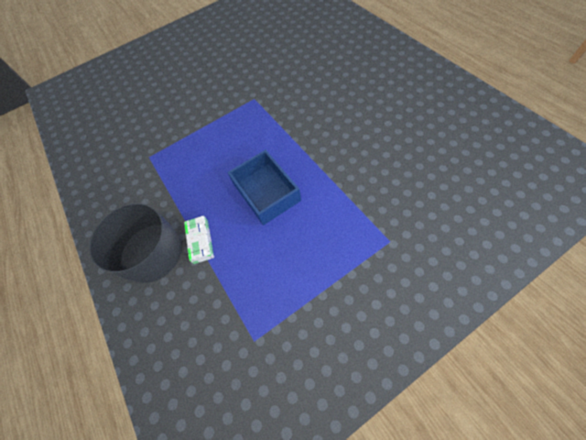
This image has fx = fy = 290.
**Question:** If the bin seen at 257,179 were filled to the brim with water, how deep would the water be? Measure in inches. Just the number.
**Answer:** 1.5

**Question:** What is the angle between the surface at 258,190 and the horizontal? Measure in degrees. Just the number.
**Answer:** 0

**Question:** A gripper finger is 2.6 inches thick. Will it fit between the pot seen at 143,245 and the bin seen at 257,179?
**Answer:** Yes.

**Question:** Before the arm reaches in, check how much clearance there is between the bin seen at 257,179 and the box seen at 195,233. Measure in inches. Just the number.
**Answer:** 3.2

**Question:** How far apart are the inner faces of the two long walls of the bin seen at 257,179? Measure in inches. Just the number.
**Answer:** 3.1

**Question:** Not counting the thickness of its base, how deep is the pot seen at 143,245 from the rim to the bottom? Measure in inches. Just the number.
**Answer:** 2.9

